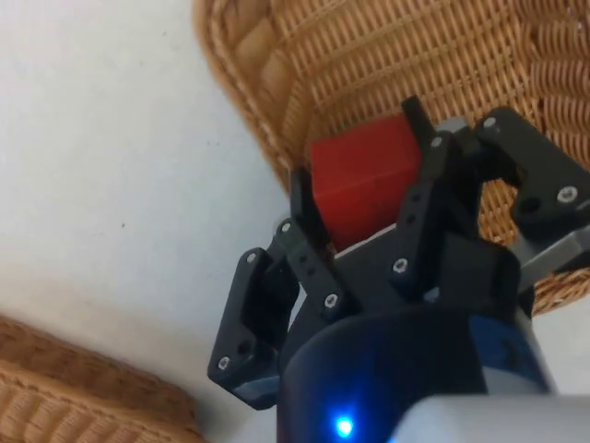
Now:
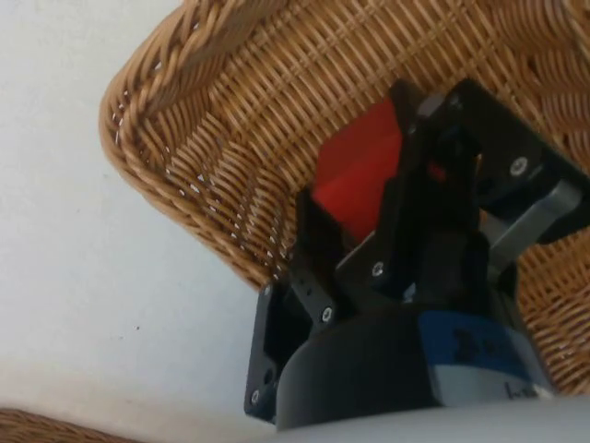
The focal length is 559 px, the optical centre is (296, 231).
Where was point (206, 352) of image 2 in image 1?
[182, 259]
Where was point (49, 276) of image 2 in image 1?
[48, 156]
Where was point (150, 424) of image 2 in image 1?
[103, 330]
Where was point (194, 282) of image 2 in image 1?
[192, 186]
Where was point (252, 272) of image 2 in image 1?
[285, 163]
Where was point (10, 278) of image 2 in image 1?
[6, 152]
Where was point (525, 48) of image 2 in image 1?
[533, 17]
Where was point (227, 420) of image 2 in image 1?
[181, 334]
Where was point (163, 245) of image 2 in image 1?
[174, 143]
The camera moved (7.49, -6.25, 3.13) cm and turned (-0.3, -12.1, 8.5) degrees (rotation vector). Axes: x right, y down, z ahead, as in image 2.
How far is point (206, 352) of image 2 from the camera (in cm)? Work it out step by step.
In image 1: (182, 259)
Lens distortion: small
Corrected for the turn = (182, 259) rotated by (0.3, 12.1, -8.5) degrees = (306, 263)
Shift in x = 306 − 206 = 100 px
Pixels from centre = 306 − 296 = 10 px
Depth = (focal length × move right − pixels from centre × move ahead) / shift = (559 × 7.49 − 10 × 3.13) / 100 = (4186.91 − 31.3) / 100 = 4155.61 / 100 = 41.6 cm
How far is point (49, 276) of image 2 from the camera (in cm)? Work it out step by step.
In image 1: (48, 156)
Lens distortion: small
Corrected for the turn = (48, 156) rotated by (0.3, 12.1, -8.5) degrees = (171, 185)
Shift in x = 171 − 49 = 122 px
Pixels from centre = 171 − 296 = -125 px
Depth = (focal length × move right − pixels from centre × move ahead) / shift = (559 × 7.49 − (-125) × 3.13) / 122 = (4186.91 − (-391.25)) / 122 = 4578.16 / 122 = 37.5 cm
